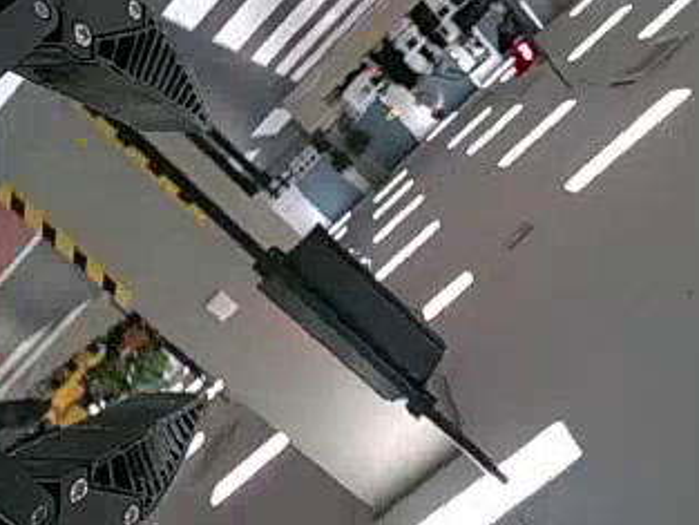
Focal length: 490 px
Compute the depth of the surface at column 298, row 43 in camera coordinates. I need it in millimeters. 4693 millimeters
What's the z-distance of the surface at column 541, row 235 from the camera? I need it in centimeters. 397.9 centimeters
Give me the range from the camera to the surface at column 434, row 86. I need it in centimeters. 1117.7 centimeters
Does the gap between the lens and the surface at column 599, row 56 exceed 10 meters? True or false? false
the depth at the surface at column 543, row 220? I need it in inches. 164.3 inches
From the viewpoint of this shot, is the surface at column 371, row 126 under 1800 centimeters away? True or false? true
